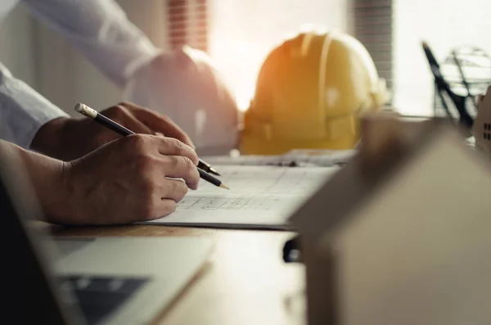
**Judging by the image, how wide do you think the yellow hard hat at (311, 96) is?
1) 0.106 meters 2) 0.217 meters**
2

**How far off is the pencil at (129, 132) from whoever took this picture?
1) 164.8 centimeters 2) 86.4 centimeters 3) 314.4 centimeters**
2

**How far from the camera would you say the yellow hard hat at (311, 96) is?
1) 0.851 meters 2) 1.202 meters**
2

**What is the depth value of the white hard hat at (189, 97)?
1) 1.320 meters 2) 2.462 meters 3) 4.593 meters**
1

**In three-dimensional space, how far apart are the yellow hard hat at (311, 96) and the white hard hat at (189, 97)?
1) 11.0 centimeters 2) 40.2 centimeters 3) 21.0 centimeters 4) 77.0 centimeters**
3

